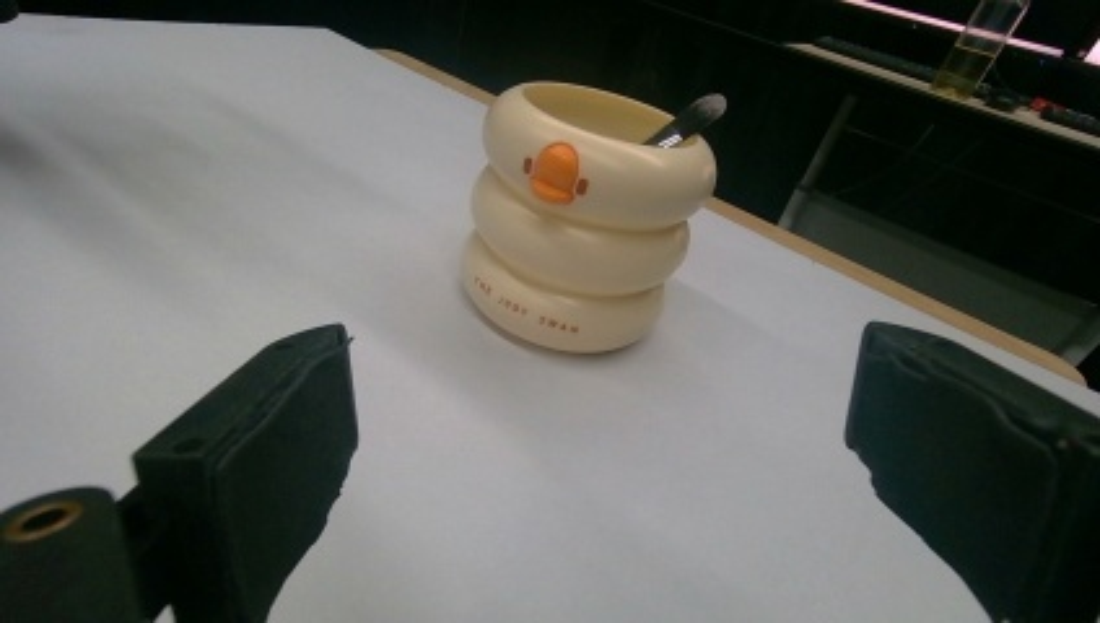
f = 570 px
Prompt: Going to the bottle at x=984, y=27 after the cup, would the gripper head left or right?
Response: Right

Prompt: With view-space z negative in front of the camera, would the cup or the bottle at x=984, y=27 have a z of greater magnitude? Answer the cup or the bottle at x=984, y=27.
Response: The bottle

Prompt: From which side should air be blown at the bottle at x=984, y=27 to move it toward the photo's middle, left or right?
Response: Right

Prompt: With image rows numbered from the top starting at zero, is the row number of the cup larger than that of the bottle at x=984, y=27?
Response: Yes

